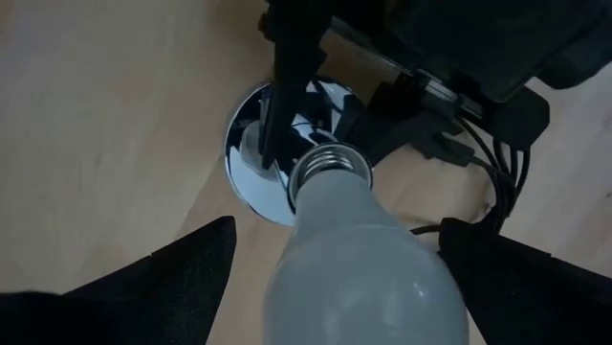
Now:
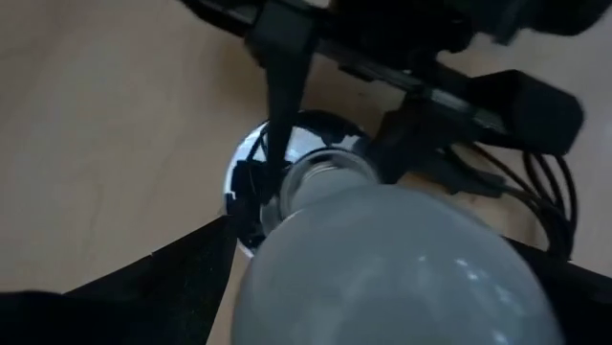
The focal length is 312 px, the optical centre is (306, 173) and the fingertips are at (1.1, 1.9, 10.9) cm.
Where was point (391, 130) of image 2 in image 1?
[384, 107]
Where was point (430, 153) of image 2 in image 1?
[417, 134]
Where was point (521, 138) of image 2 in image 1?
[495, 131]
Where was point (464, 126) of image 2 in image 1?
[450, 114]
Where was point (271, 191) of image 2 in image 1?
[273, 157]
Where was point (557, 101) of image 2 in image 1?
[532, 109]
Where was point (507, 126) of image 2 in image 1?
[485, 117]
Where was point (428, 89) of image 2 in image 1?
[426, 79]
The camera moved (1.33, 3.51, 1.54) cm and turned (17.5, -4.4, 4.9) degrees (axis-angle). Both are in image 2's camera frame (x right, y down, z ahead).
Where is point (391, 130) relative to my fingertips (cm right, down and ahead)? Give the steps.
Match in image 1: (384, 107)
Lens distortion: small
Corrected for the turn = (384, 107) rotated by (-17.5, 4.4, -4.9) degrees = (406, 195)
Parallax in y = 195 - 130 = 65 px
Pixels from centre = 195 - 173 = 22 px
Depth = (focal length * move down - pixels from centre * move ahead) / parallax = (312 * 3.51 - 22 * 1.54) / 65 = (1095.12 - 33.88) / 65 = 1061.24 / 65 = 16.3 cm
Right of the camera = (x - centre x) * depth / focal length = (391 - 306) * 16.3 / 312 = 4.4 cm
Down from the camera = (y - centre y) * depth / focal length = (130 - 173) * 16.3 / 312 = -2.2 cm
From the fingertips = (right, down, depth) - fingertips = (4.4, -2.2, 16.3) - (1.1, 1.9, 10.9) = (3.3, -4.1, 5.4) cm
Between the fingers? no
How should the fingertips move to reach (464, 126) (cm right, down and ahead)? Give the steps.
Match in image 1: (450, 114)
Lens distortion: small
Corrected for the turn = (450, 114) rotated by (-17.5, 4.4, -4.9) degrees = (476, 196)
Parallax in y = 196 - 126 = 70 px
Pixels from centre = 196 - 173 = 23 px
Depth = (focal length * move down - pixels from centre * move ahead) / parallax = (312 * 3.51 - 23 * 1.54) / 70 = (1095.12 - 35.42) / 70 = 1059.7 / 70 = 15.1 cm
Right of the camera = (x - centre x) * depth / focal length = (464 - 306) * 15.1 / 312 = 7.6 cm
Down from the camera = (y - centre y) * depth / focal length = (126 - 173) * 15.1 / 312 = -2.3 cm
From the fingertips = (right, down, depth) - fingertips = (7.6, -2.3, 15.1) - (1.1, 1.9, 10.9) = (6.5, -4.2, 4.2) cm
Between the fingers? no
